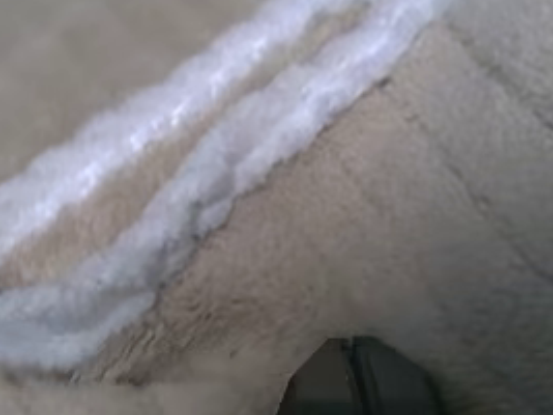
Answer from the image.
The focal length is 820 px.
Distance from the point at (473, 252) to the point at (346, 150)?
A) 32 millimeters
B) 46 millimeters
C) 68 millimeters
A
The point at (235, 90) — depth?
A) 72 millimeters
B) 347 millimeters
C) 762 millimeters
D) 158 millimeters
D
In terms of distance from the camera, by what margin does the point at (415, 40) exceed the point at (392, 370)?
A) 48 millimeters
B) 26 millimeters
A
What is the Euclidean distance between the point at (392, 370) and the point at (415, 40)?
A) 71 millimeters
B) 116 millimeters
A
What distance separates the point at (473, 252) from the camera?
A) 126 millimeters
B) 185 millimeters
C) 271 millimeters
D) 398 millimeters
A
